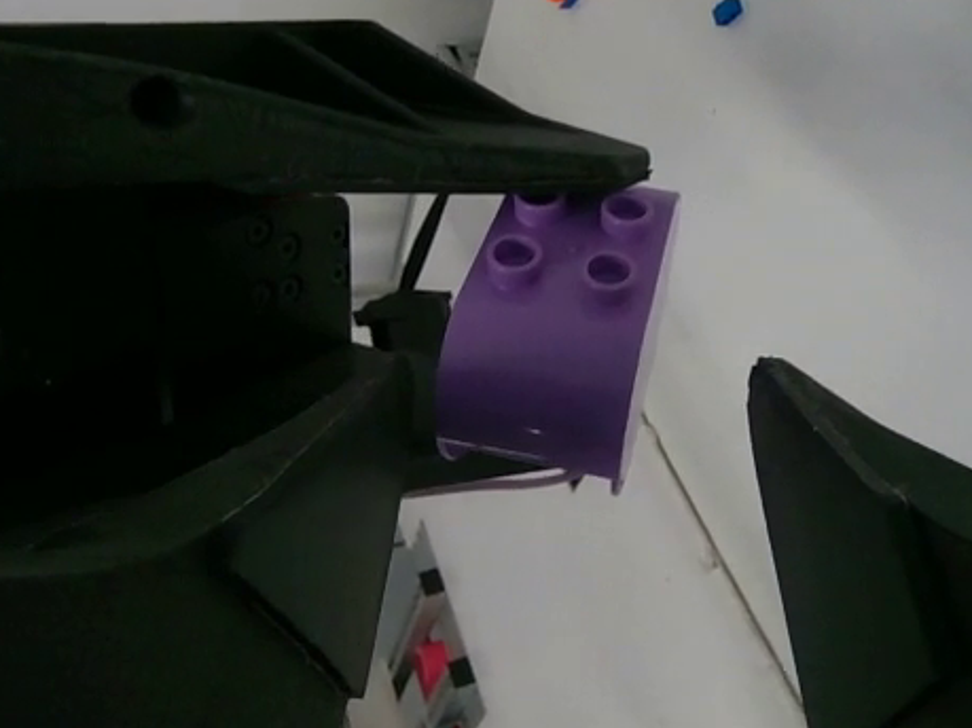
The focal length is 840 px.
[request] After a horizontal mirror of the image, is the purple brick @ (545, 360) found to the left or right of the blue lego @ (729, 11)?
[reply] right
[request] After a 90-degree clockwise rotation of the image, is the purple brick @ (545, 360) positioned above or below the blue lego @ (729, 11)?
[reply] above
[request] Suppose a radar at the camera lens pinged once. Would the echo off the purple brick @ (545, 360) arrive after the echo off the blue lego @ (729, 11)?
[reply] no
